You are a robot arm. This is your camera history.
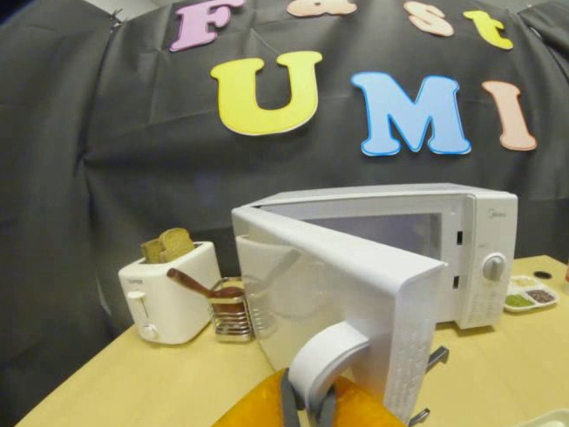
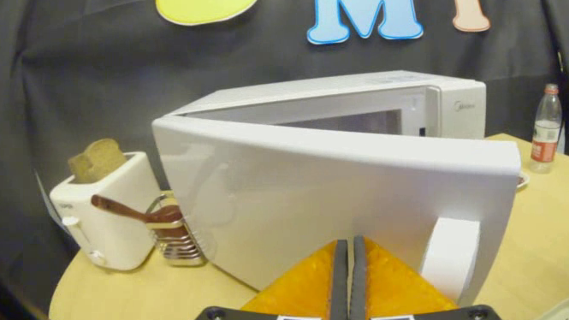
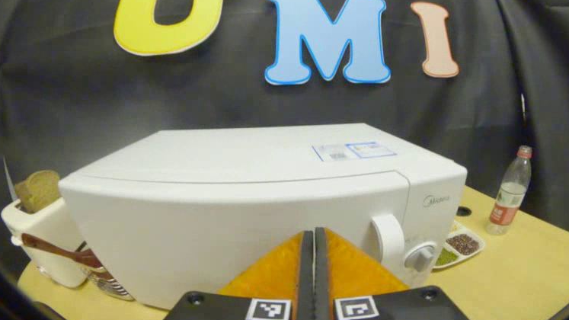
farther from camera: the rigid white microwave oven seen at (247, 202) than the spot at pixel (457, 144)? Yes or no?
No
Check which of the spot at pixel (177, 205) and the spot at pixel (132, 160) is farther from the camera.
The spot at pixel (132, 160)
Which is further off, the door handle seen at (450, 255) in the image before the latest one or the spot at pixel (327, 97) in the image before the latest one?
The spot at pixel (327, 97) in the image before the latest one
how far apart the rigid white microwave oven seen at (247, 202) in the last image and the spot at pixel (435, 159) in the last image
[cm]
Around 20.8 cm
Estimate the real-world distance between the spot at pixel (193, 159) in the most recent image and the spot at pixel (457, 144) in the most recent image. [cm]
Around 81.3 cm
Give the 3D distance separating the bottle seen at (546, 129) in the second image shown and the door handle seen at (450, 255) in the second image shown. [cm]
Around 60.1 cm
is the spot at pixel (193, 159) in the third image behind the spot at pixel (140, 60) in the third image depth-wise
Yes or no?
No
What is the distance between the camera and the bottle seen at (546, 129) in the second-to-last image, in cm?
Around 39.8 cm
